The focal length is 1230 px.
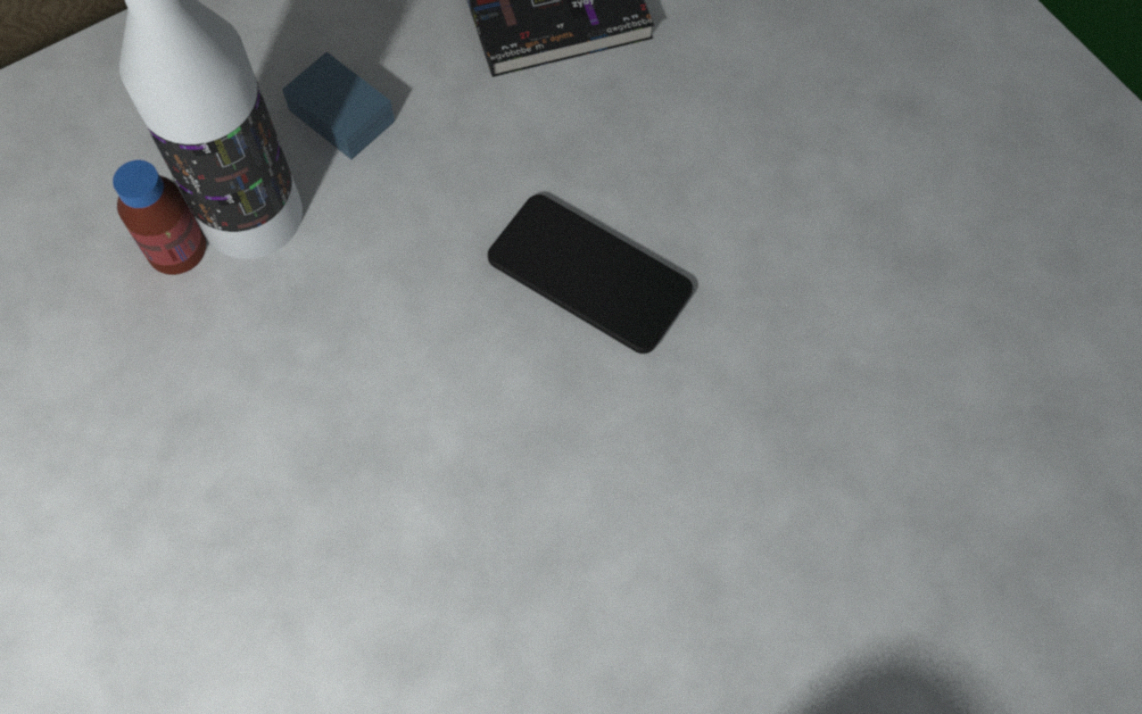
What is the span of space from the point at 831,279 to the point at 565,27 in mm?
293

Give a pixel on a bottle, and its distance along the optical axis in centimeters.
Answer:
(158,218), 84.0 centimeters

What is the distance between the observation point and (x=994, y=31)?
998 mm

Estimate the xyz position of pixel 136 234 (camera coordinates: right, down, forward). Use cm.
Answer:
(-30.1, -8.5, 85.2)

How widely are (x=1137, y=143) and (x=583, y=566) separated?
1.791ft

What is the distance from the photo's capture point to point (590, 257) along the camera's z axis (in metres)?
0.902

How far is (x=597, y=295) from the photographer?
2.918ft

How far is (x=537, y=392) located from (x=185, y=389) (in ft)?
0.814

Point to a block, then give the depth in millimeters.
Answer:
[339, 105], 932 millimeters

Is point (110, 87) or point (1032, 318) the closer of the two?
point (1032, 318)

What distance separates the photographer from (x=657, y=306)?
886mm

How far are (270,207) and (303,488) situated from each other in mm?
199

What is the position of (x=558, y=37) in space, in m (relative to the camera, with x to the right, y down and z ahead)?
(-0.010, -0.253, 0.973)

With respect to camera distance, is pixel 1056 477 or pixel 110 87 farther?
pixel 110 87

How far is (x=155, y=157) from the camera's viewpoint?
0.945 meters

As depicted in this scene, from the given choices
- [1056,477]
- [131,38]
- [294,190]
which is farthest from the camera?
[294,190]

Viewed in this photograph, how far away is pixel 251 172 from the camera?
821mm

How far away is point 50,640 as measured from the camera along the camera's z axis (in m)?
0.795

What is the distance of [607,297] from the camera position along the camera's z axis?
2.916 feet
